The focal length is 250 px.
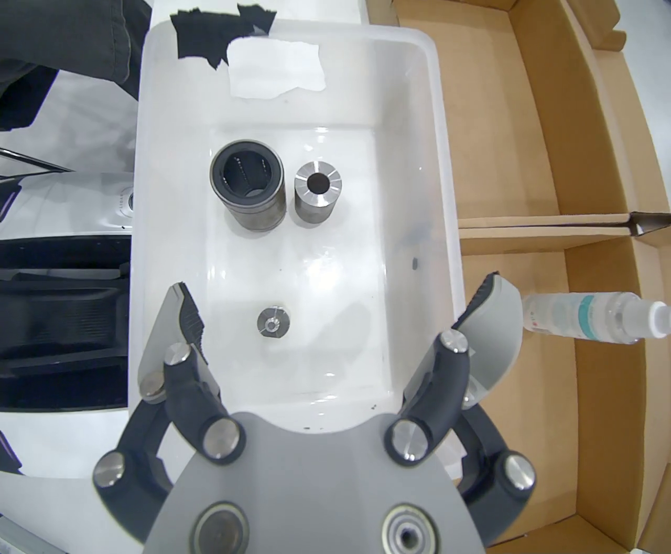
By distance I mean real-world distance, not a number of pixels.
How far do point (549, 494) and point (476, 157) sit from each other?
1.263ft

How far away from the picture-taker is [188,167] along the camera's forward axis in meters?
0.223

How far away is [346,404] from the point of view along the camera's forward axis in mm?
235

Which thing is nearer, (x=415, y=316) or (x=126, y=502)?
(x=126, y=502)

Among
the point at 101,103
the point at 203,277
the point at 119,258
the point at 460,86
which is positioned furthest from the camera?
the point at 101,103

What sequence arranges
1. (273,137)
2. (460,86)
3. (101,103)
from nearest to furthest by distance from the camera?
(273,137) < (460,86) < (101,103)

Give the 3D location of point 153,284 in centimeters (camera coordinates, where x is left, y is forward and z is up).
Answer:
(10.3, 14.6, -1.0)

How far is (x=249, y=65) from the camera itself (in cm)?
18.3

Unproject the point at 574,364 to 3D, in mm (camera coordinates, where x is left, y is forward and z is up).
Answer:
(-278, 260, -108)

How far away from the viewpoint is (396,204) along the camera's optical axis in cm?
23.2

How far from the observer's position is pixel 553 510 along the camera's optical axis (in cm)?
24.3

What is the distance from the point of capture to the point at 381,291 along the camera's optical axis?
248 millimetres

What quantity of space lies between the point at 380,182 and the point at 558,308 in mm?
201

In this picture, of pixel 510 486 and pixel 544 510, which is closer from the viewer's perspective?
pixel 510 486

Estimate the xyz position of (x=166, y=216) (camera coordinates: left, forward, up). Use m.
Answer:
(0.110, 0.168, 0.035)

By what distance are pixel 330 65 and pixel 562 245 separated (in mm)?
275

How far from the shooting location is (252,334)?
231 mm

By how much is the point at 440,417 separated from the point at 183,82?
10.36 inches

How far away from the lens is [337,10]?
27.4 centimetres

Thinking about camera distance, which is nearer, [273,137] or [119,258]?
[273,137]

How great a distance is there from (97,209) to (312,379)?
0.494 m

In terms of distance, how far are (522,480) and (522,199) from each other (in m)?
0.302

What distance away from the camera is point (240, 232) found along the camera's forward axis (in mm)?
239
